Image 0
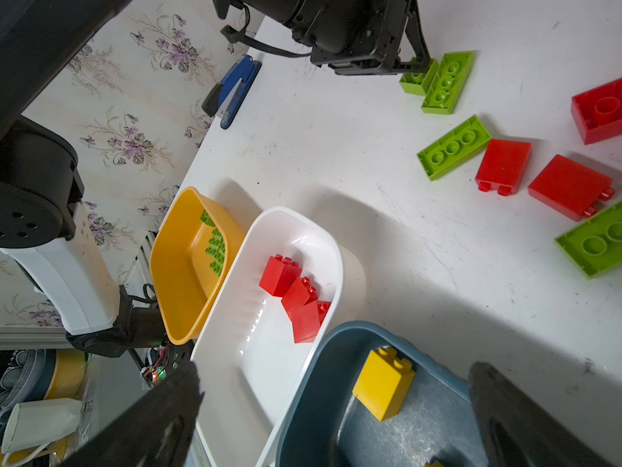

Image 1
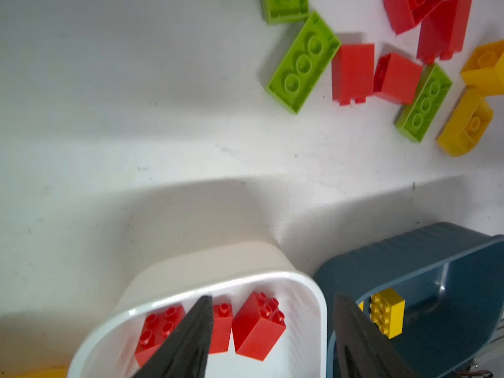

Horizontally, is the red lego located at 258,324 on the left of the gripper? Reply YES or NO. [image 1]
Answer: YES
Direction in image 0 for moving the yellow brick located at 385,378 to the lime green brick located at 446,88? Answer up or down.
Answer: up
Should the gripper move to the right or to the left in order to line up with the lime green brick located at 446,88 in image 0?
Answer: right
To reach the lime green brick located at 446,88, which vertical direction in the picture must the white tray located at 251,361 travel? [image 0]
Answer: up
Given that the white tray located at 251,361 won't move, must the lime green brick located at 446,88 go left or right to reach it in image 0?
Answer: left
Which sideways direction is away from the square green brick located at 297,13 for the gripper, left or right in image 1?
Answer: left
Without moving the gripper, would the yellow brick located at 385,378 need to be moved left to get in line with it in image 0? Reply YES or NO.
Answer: YES
